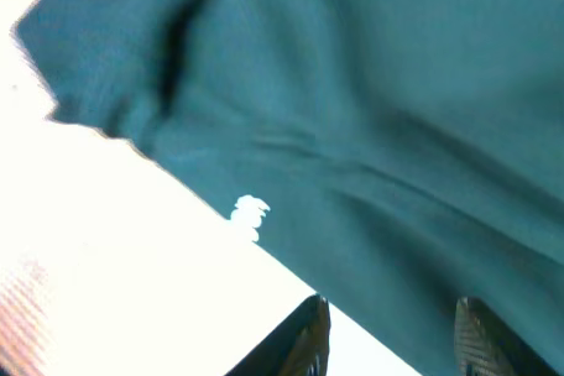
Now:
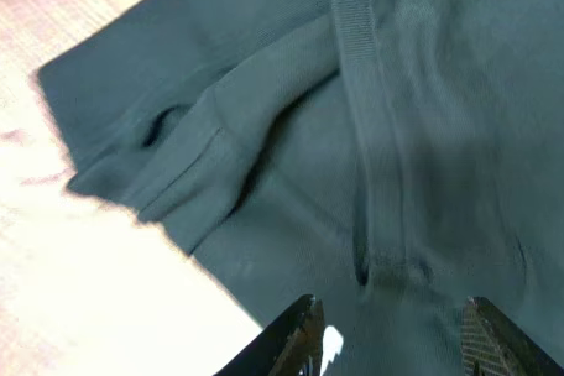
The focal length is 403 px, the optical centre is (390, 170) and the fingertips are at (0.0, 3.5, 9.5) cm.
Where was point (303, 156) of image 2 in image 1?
[211, 67]
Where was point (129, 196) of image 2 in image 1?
[86, 116]
